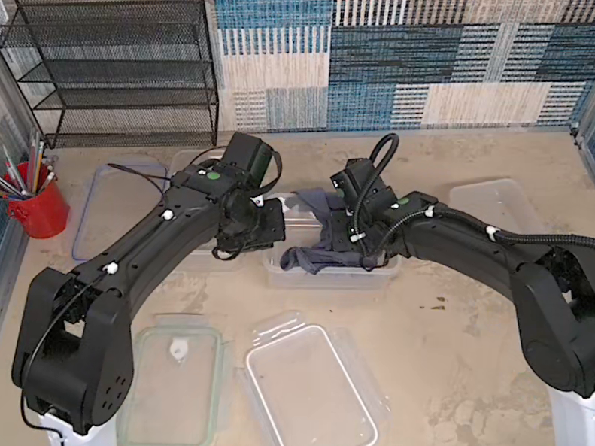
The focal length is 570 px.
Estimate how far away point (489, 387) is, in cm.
88.5
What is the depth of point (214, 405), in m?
0.858
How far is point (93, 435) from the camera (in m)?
0.530
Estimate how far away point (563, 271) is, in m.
0.582
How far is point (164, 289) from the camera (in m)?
0.999
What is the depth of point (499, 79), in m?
1.175
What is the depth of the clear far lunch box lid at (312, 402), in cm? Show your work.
Edges: (243, 373), (380, 431)
Physical span ≈ 22.3 cm
Apparent span = √((380 - 243)² + (431 - 373)²) = 149 px
Distance = focal length · physical span / apparent span = 570 · 22.3 / 149 = 85.3 cm
